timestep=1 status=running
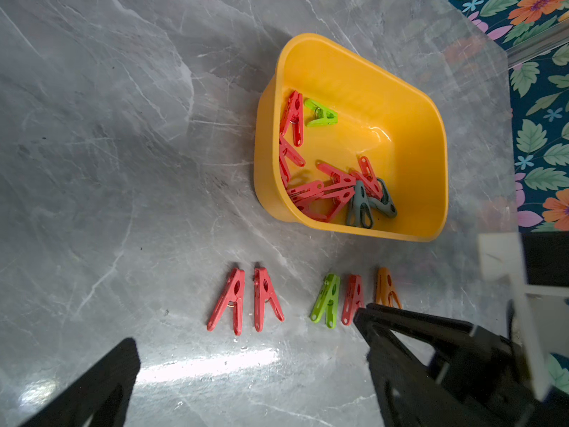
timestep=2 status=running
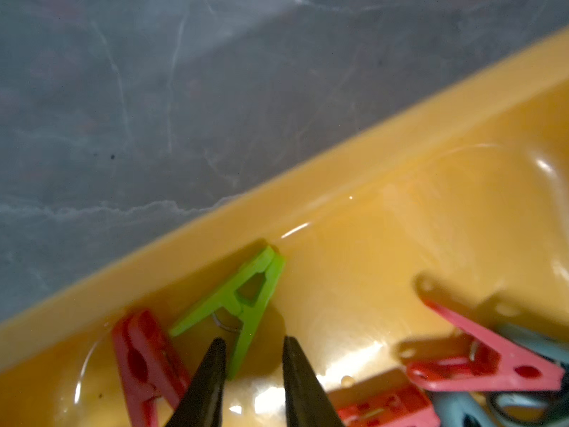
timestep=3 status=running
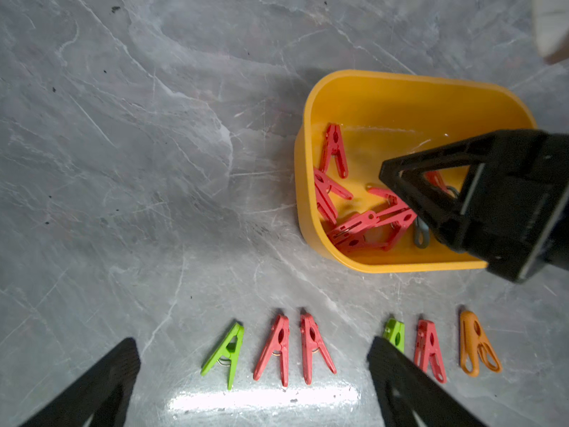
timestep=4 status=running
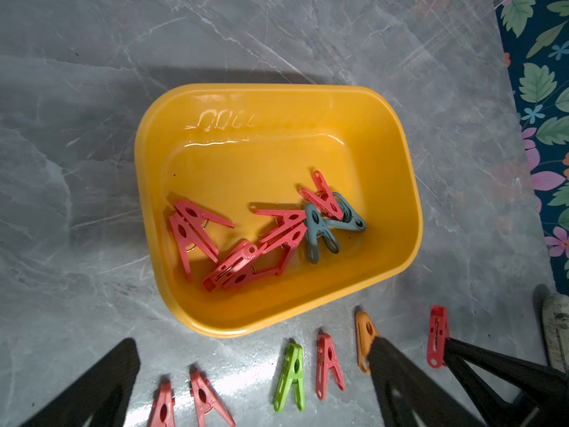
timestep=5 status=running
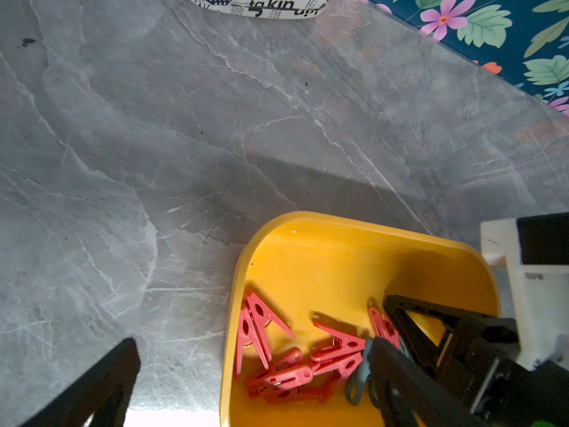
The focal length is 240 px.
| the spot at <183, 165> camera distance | 0.20 m |
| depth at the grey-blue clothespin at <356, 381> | 0.23 m |
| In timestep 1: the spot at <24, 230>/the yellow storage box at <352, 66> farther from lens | The yellow storage box at <352, 66> |
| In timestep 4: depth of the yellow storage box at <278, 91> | 0.19 m |
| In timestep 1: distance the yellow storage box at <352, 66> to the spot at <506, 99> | 0.59 m |
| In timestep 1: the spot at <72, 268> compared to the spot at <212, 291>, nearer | The spot at <72, 268> |
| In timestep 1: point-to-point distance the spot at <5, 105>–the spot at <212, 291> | 0.20 m |
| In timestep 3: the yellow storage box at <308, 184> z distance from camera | 0.19 m |
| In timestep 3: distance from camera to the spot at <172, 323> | 0.20 m |
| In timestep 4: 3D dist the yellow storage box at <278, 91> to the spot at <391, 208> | 0.16 m |
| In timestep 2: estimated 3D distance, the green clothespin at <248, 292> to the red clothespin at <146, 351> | 0.04 m |
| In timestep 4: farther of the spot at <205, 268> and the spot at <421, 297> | The spot at <421, 297> |
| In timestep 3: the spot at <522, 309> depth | 0.31 m |
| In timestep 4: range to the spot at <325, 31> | 0.32 m |
